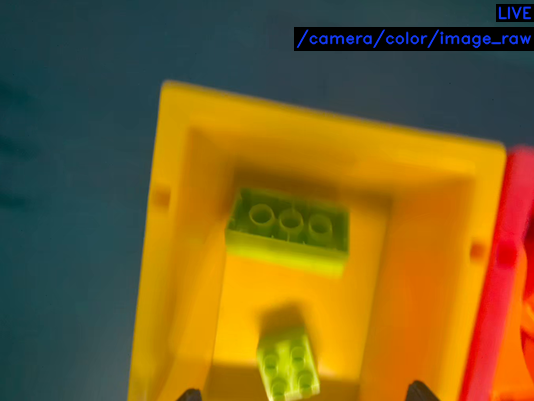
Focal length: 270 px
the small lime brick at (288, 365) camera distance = 6.2 inches
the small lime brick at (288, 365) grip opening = 1.2 inches
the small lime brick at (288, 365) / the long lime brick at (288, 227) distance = 3.0 inches
